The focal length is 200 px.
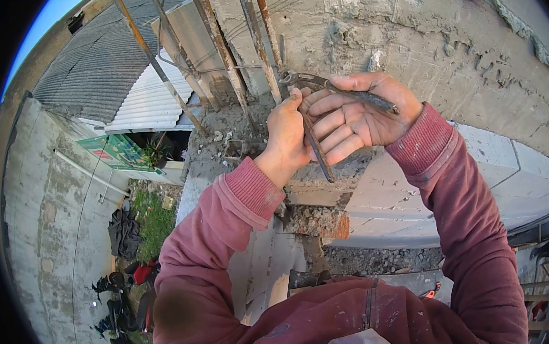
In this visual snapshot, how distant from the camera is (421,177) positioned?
0.548ft

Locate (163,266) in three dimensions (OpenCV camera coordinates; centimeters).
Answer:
(-15.2, 12.4, 21.1)

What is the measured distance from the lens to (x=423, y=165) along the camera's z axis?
0.161m

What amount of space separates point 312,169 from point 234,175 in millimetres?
199

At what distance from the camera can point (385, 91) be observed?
156mm

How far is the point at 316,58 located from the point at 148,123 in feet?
6.675

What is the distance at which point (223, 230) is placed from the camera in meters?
0.226

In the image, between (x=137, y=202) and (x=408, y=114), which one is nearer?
(x=408, y=114)

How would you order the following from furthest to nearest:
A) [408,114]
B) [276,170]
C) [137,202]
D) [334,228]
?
1. [137,202]
2. [334,228]
3. [276,170]
4. [408,114]

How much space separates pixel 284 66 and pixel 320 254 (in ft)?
1.549

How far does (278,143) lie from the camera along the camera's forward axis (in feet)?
0.740

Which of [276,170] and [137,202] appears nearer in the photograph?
[276,170]

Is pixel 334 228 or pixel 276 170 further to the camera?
pixel 334 228

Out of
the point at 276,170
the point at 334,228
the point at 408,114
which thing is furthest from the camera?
the point at 334,228

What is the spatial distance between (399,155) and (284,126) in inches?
5.27

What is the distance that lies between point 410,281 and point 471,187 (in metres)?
1.381

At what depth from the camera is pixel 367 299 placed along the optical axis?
227 mm

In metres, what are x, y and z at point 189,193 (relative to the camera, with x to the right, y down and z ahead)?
(-0.166, 0.040, 0.353)

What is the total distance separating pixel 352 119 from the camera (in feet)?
0.687

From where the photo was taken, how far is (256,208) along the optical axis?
23.3 cm

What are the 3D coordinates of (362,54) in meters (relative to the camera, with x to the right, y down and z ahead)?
(0.138, -0.193, 0.254)

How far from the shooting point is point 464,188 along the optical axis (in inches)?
5.36

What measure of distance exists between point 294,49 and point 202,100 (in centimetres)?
25.6
